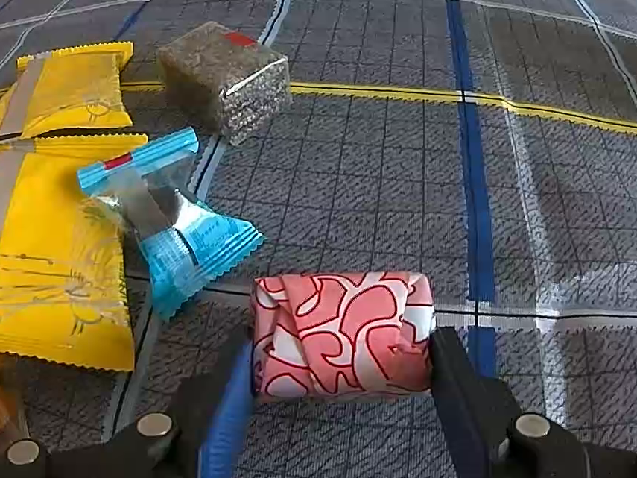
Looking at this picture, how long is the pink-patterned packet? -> 4.3 centimeters.
